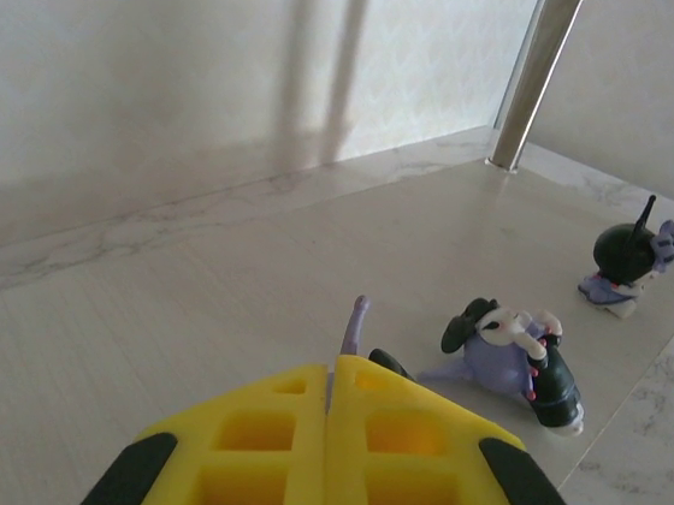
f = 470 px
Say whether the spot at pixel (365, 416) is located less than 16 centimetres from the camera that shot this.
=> Yes.
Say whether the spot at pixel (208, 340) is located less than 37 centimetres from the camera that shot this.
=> Yes.
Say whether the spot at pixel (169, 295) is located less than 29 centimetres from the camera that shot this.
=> Yes.
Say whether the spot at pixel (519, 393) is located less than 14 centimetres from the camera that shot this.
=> No.
